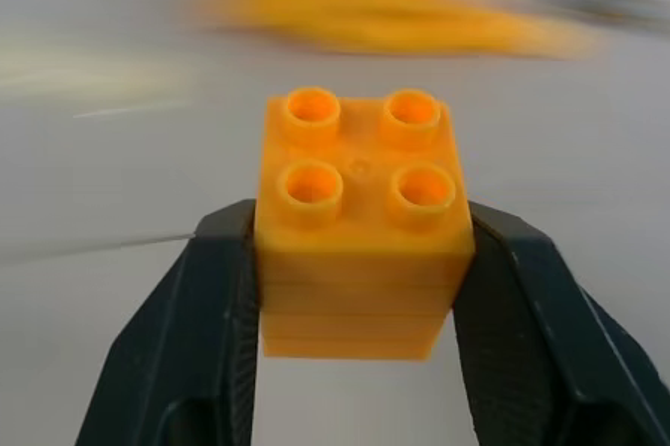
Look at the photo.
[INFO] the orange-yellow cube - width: 1.2 inches
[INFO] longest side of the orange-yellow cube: 1.8 inches
